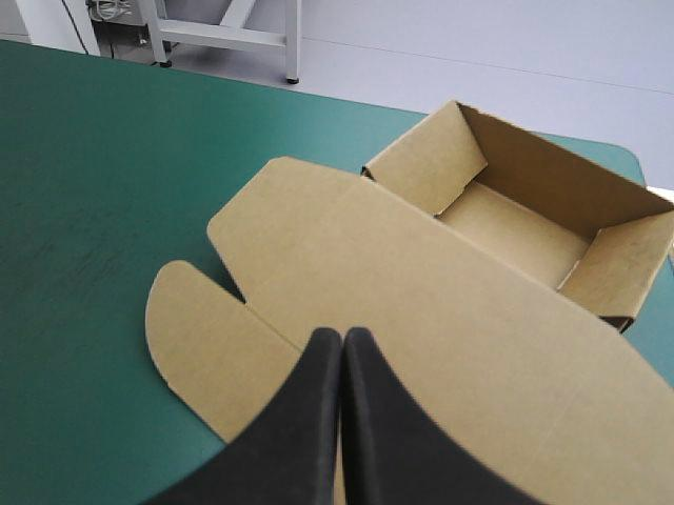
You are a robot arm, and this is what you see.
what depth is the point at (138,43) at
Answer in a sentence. The depth at the point at (138,43) is 2.30 m.
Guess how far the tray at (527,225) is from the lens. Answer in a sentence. The z-distance from the camera to the tray at (527,225) is 0.64 m.
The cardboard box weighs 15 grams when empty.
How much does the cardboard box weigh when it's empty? The empty cardboard box weighs 15 grams.
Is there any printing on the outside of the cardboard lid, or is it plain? It is plain, with no printing visible on it.
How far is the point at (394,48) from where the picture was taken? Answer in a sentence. The depth at the point at (394,48) is 2.10 m.
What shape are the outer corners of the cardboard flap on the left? Rounded
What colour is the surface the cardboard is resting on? Dark green
